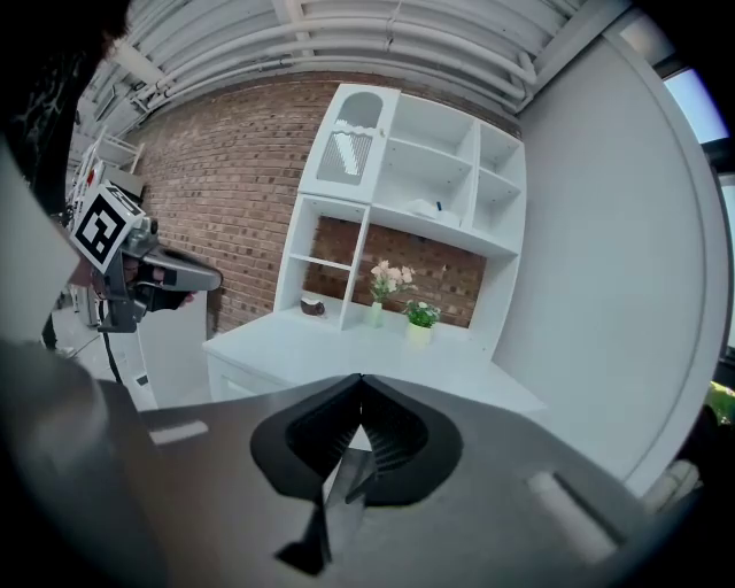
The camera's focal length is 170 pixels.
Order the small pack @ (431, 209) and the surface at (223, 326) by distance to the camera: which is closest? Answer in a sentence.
Between the surface at (223, 326) and the small pack @ (431, 209), the nearer to the camera turns out to be the small pack @ (431, 209).
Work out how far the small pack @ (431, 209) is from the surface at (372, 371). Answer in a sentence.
The real-world distance between the small pack @ (431, 209) and the surface at (372, 371) is approximately 0.60 meters.
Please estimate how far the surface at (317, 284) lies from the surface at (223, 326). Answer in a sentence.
The surface at (317, 284) and the surface at (223, 326) sit about 0.78 meters from each other.
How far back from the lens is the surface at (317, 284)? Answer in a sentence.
The surface at (317, 284) sits 0.97 meters from the camera.
